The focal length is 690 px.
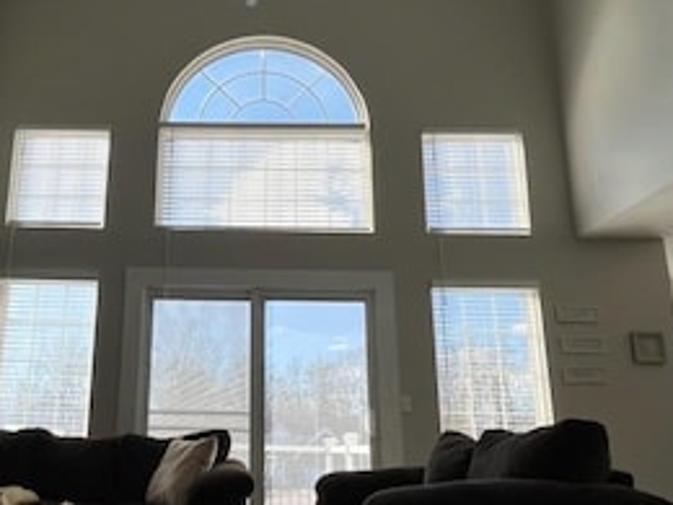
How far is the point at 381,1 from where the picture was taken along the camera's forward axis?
5.64m

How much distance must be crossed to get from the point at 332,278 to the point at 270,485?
57.2 inches

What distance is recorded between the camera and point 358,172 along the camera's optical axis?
528cm

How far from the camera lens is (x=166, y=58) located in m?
5.25

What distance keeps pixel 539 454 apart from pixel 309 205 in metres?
3.20

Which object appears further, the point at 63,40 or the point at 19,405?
the point at 63,40

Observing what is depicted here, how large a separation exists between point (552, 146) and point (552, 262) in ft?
2.93

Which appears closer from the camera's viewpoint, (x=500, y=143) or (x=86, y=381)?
(x=86, y=381)

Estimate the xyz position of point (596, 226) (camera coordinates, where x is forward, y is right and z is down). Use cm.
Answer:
(504, 165, -17)

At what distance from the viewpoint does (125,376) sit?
14.6 feet

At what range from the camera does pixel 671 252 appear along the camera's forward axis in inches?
223

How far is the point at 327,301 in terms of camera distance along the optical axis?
16.2 ft

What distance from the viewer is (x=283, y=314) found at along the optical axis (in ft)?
15.9

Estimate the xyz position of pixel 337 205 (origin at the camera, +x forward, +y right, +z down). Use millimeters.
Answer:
(5161, -43, -337)

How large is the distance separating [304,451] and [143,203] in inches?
81.3

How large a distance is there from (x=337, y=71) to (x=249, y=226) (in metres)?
1.45

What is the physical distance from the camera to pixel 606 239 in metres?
5.23

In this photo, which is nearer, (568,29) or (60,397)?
(60,397)

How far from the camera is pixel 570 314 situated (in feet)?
16.5

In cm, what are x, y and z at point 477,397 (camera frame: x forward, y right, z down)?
(486, 87, 97)

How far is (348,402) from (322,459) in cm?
42
